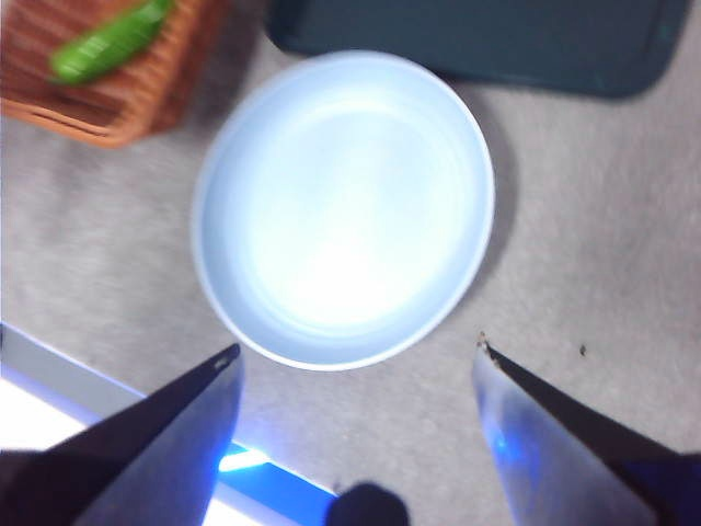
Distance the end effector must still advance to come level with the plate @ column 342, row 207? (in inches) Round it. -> 8in
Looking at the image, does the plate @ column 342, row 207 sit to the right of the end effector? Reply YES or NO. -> NO
